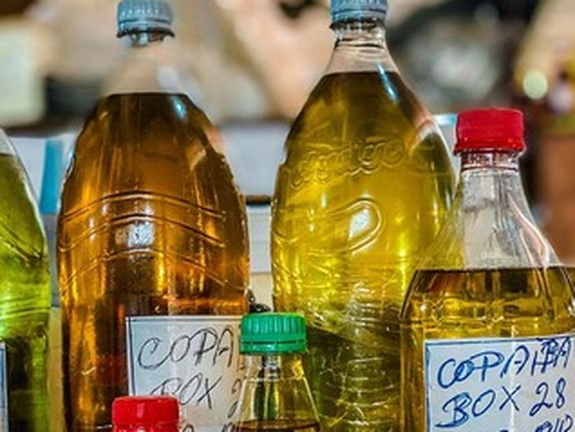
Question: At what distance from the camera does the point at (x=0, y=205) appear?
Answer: Depth: 91.3 centimeters.

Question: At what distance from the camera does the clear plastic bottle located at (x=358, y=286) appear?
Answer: Depth: 89.1 centimeters.

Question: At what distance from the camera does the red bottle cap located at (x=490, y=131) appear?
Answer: Depth: 80.3 centimeters.

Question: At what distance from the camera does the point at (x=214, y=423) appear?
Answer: Depth: 86.7 centimeters.

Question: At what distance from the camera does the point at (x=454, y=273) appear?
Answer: Depth: 82.5 centimeters.

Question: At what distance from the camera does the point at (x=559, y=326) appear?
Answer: Depth: 81.8 centimeters.

